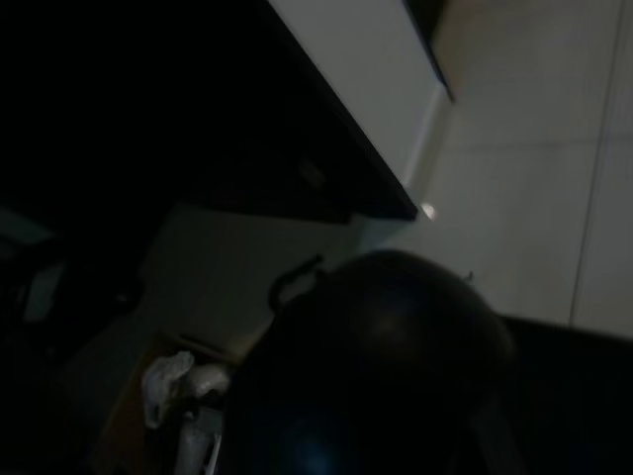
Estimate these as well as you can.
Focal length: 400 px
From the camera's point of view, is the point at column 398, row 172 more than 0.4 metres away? yes
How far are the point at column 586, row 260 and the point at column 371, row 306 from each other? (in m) About 0.817 metres.
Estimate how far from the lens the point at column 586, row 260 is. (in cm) That's 72.8 centimetres.
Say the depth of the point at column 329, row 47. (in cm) Its depth is about 69.2 centimetres.
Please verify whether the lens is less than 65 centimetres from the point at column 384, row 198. no
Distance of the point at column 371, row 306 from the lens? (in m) Somewhere near 0.074 metres.
